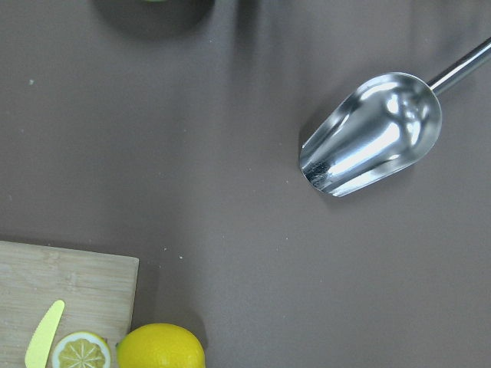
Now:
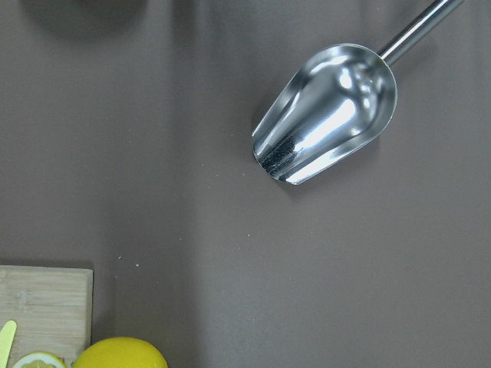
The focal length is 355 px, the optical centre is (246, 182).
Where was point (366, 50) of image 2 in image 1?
[416, 80]
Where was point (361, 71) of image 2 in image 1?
[409, 98]
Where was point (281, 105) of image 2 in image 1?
[330, 124]
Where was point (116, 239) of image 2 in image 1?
[163, 232]
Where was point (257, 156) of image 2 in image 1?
[302, 168]
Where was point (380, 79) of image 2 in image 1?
[425, 107]
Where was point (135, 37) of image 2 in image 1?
[198, 43]
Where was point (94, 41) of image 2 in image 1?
[159, 42]
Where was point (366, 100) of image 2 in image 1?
[409, 125]
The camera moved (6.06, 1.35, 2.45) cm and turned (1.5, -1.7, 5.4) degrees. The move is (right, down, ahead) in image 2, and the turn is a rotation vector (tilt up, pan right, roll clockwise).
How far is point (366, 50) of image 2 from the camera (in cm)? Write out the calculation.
Same point in image 1: (416, 80)
Lens distortion: small
Corrected for the turn = (416, 80) rotated by (-1.5, 1.7, -5.4) degrees = (418, 73)
Disparity in x = 418 - 366 = 52 px
Pixels from centre = 418 - 246 = 172 px
Depth = (focal length × move right - pixels from centre × move ahead) / disparity = (355 × 6.06 - 172 × 2.45) / 52 = (2151.3 - 421.4) / 52 = 1729.9 / 52 = 33.3 cm
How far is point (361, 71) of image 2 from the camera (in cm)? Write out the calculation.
Same point in image 1: (409, 98)
Lens distortion: small
Corrected for the turn = (409, 98) rotated by (-1.5, 1.7, -5.4) degrees = (413, 91)
Disparity in x = 413 - 361 = 52 px
Pixels from centre = 413 - 246 = 167 px
Depth = (focal length × move right - pixels from centre × move ahead) / disparity = (355 × 6.06 - 167 × 2.45) / 52 = (2151.3 - 409.15) / 52 = 1742.15 / 52 = 33.5 cm
